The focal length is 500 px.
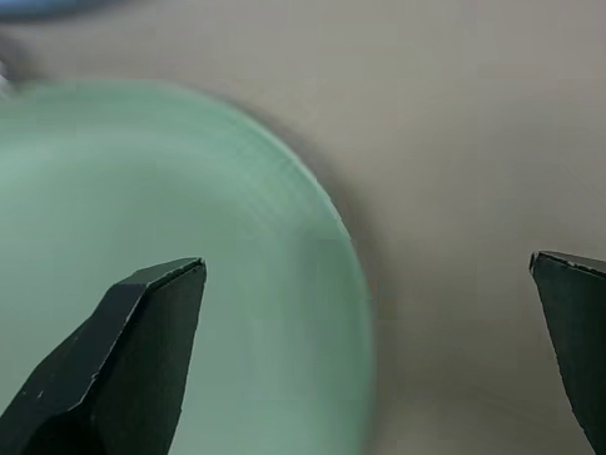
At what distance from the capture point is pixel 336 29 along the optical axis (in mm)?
193

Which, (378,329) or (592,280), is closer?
(592,280)

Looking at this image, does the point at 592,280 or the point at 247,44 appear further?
the point at 247,44

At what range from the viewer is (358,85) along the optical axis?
0.183 metres

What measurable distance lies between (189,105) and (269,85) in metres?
0.031

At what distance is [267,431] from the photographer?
14.9 centimetres

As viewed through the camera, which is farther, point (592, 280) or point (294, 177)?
point (294, 177)

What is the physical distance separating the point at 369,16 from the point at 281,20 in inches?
1.40

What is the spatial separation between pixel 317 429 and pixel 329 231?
6.3 cm

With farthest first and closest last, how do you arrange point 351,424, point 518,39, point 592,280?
point 518,39 > point 351,424 > point 592,280

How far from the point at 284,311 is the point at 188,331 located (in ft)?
0.216

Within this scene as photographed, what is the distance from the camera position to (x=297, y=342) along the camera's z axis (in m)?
0.156

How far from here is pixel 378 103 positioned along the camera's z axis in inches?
7.10

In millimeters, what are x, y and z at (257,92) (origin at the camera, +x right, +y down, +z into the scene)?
(-17, -50, 183)

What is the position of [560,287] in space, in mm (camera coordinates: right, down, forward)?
(49, 11, 93)

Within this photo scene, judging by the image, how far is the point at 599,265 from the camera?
3.38 inches

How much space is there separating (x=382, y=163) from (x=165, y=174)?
7.9 cm

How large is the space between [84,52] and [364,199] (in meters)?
0.126

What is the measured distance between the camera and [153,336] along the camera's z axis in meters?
0.077

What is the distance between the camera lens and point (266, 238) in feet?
0.557

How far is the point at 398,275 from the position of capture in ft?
0.530

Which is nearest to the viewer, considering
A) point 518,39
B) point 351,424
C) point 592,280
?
point 592,280

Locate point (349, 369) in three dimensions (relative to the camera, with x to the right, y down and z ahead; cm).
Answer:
(1.4, 4.3, 15.2)
